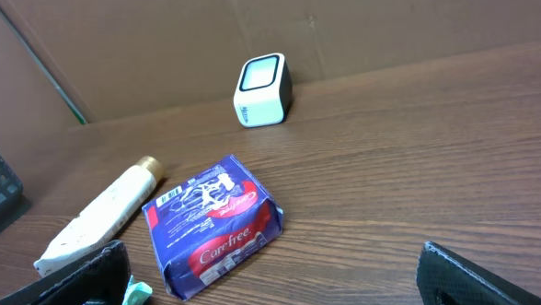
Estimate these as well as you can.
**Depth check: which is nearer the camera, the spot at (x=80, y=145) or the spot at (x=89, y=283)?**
The spot at (x=89, y=283) is closer.

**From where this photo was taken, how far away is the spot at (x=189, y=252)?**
Looks like 0.277 m.

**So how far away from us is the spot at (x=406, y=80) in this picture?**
Around 0.510 m.

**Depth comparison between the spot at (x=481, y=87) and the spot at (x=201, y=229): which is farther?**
The spot at (x=481, y=87), I'd say.

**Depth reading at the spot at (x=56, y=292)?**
0.065 m or so.

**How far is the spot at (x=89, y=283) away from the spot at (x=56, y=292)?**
About 0.011 m apart.

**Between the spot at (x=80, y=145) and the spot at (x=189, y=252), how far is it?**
Around 0.707 m, point to point.

